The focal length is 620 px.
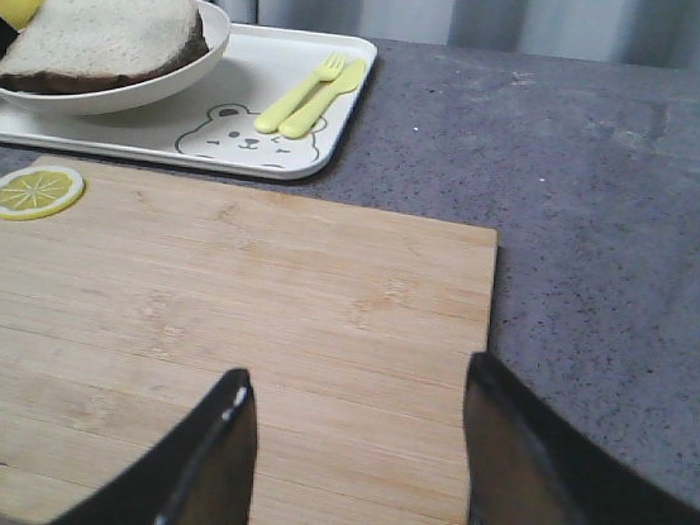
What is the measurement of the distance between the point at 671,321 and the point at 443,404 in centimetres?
15.8

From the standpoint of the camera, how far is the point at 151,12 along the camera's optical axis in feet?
1.72

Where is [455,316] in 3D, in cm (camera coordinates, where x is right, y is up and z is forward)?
(5.6, -2.9, 33.6)

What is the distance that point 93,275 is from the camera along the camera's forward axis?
0.36 m

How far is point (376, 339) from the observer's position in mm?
323

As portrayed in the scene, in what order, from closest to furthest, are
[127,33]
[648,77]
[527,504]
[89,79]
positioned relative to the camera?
[527,504] < [89,79] < [127,33] < [648,77]

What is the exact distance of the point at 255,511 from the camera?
0.340ft

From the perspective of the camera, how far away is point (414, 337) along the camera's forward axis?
1.063 feet

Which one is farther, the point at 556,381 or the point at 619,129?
the point at 619,129

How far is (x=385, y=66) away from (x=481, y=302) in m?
0.36

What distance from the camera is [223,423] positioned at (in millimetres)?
91

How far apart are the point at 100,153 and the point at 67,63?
79mm

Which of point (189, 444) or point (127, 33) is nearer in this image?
point (189, 444)

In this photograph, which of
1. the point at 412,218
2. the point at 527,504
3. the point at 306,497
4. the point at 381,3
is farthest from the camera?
the point at 381,3

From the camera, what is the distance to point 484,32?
26.99 inches

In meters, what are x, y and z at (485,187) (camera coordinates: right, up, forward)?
(0.101, 0.056, 0.462)

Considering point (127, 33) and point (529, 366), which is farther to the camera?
point (127, 33)

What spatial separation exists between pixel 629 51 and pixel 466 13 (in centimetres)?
17.8

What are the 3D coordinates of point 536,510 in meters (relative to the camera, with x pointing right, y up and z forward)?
(0.022, -0.029, 0.075)

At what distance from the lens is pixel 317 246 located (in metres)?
0.38

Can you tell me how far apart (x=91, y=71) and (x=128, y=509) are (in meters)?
0.47

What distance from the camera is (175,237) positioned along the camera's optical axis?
383 mm

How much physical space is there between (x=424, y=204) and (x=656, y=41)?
40.1 centimetres
